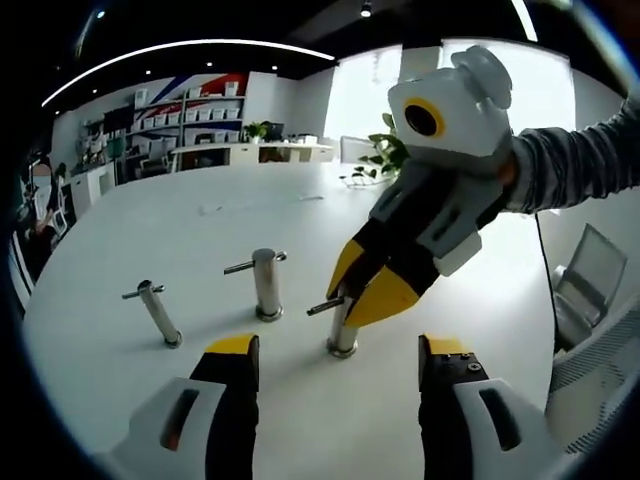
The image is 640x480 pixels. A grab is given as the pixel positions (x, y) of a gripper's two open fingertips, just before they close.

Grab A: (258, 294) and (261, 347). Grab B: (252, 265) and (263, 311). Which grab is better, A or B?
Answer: B

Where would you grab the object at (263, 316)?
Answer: [[224, 302], [284, 270]]

